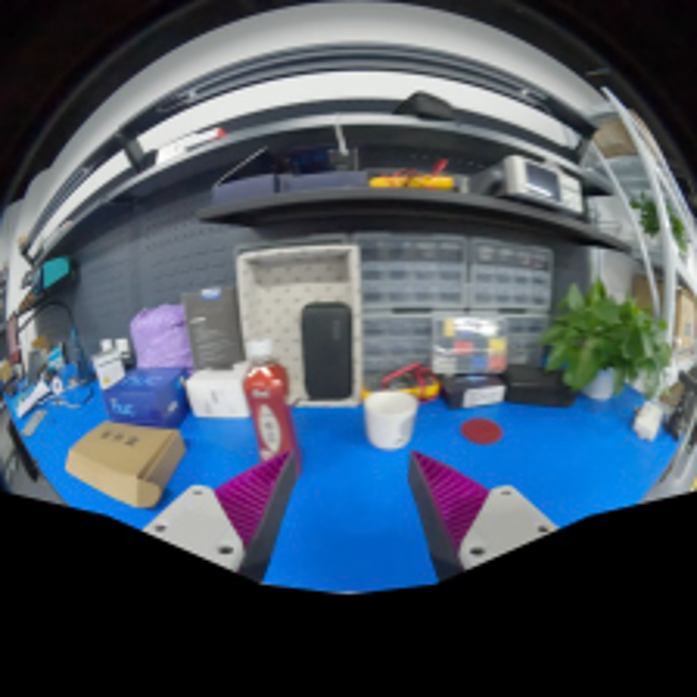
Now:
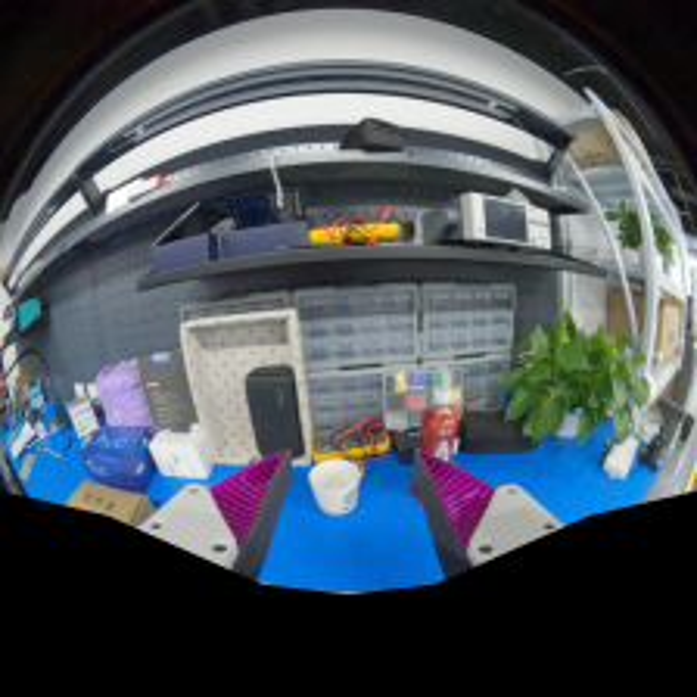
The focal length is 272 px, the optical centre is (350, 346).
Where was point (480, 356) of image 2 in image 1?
[521, 312]
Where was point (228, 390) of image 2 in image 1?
[279, 328]
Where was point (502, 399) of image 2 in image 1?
[540, 358]
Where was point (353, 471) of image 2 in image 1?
[410, 401]
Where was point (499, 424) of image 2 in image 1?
[541, 374]
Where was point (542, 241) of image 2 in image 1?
[574, 205]
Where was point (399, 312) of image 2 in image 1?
[449, 261]
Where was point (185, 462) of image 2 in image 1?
[224, 399]
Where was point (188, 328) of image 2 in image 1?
[246, 259]
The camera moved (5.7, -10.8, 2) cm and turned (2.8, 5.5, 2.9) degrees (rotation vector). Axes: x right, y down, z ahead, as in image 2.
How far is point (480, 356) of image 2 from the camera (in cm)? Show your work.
Match in image 1: (521, 312)
Lens distortion: too large to triangulate
Depth ≈ 66.1 cm
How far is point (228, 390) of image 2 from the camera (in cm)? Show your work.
Match in image 1: (279, 328)
Lens distortion: too large to triangulate
Depth ≈ 60.2 cm
